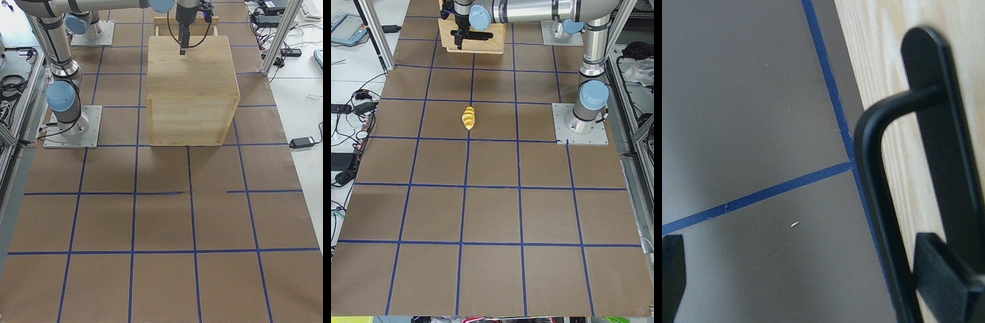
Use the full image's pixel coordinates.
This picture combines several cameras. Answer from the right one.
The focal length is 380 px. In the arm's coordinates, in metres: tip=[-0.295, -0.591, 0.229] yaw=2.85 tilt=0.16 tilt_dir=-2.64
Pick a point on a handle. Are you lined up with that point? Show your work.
Handle: at (878, 168)
Where the gripper would land: (762, 167)
Error right in the picture ≈ 0.027 m
Error up in the picture ≈ 0.033 m
Picture right, in the arm's axes = (cos(yaw), sin(yaw)) = (cos(2.85), sin(2.85)) = (-0.958, 0.287)
Picture up, in the arm's axes = (-sin(yaw), cos(yaw)) = (-0.287, -0.958)
Move = error right · picture right + error up · picture up = 0.027 · (-0.958, 0.287) + 0.033 · (-0.287, -0.958) = (-0.035, -0.024) m
New position = tip + move = (-0.295, -0.591) + (-0.035, -0.024) = (-0.330, -0.615) m
Distance to move = √((-0.035)² + (-0.024)²) = 0.042 m
Lined up (within 0.02 m)? 0.042 ≥ 0.02, so no
